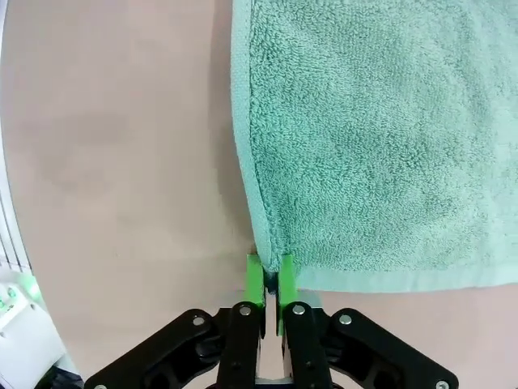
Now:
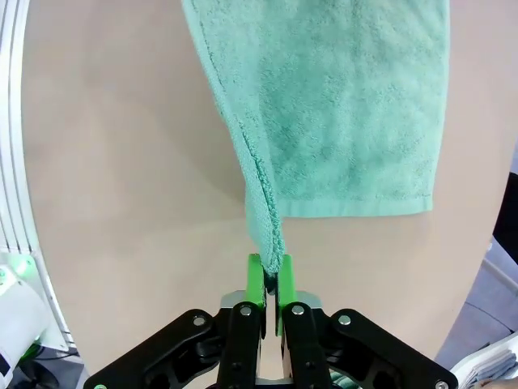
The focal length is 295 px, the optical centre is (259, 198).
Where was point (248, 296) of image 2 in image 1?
on the gripper
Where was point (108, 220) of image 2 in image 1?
[135, 283]
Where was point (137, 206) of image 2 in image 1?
[184, 269]
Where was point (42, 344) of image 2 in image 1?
[59, 367]
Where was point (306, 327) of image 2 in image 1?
on the gripper
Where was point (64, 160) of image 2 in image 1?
[62, 187]
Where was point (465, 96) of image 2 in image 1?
out of view
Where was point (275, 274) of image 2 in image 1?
on the gripper
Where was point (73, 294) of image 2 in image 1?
[90, 358]
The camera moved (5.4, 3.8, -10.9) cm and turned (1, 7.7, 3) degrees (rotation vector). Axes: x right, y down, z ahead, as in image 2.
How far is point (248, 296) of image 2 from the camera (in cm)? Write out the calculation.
Same point in image 1: it moves with the camera, so can't triangulate
Depth by eye ≈ 11.6 cm
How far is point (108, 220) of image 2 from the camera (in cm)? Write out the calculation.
Same point in image 1: (135, 283)
Lens distortion: too large to triangulate
Depth by eye ≈ 26.1 cm
